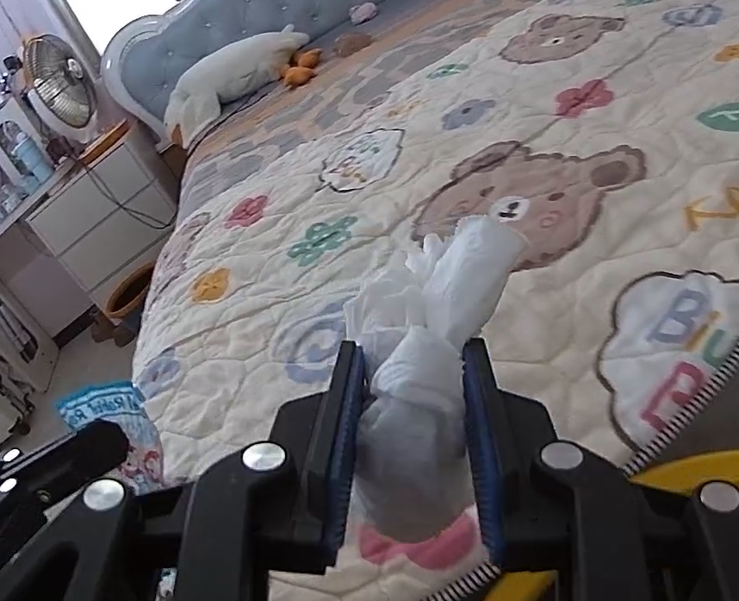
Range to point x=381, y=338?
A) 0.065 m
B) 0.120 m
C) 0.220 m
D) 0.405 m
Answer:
B
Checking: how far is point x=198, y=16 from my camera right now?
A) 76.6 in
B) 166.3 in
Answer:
A
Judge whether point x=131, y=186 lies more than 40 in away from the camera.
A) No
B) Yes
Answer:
B
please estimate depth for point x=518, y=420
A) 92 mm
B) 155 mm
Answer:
A
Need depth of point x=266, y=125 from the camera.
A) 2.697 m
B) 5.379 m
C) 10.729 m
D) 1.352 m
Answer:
D
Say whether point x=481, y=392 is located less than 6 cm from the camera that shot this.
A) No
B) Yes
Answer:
A
